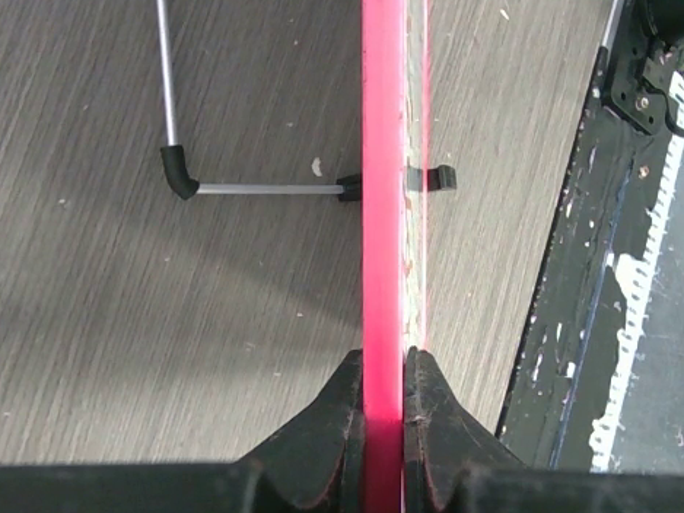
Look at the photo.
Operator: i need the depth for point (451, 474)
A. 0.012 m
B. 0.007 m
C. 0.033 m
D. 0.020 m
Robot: C
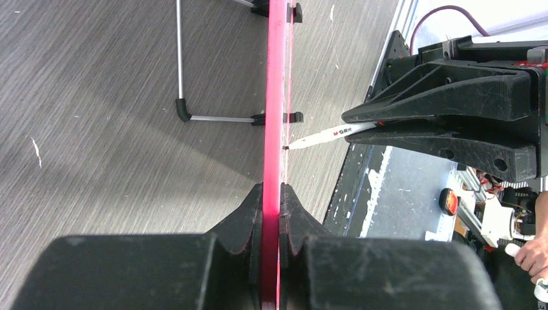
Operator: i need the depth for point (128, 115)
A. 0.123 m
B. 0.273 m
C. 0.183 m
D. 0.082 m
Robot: B
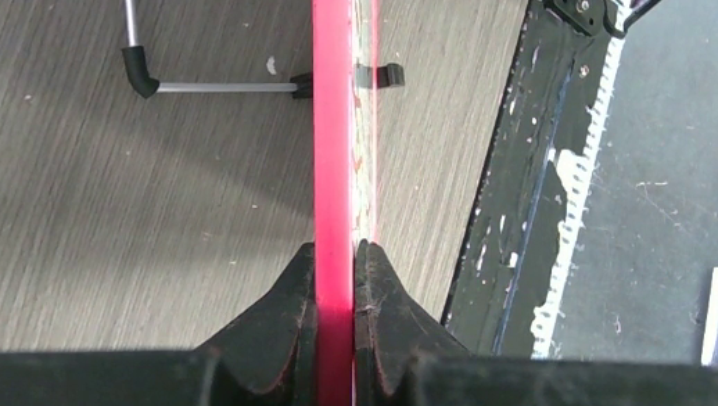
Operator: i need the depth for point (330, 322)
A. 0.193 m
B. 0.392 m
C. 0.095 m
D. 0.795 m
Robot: C
